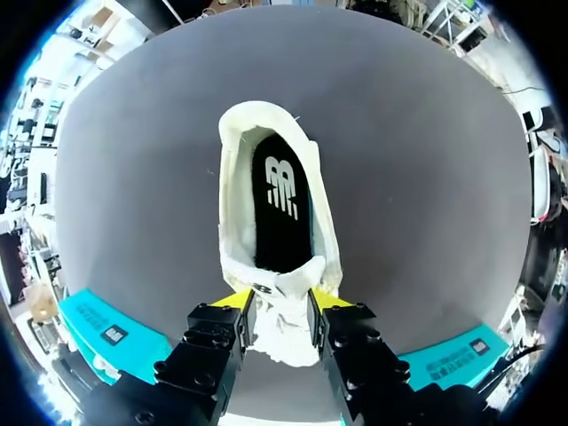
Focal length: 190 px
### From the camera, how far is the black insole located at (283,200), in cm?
~17.2 cm.

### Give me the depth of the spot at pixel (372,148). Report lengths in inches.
~7.8 in.

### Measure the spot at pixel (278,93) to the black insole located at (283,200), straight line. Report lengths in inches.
~5.6 in.

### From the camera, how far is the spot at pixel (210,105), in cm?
~20.8 cm.

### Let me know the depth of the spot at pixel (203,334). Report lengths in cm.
~6.4 cm.

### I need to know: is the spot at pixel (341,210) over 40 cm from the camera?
No.

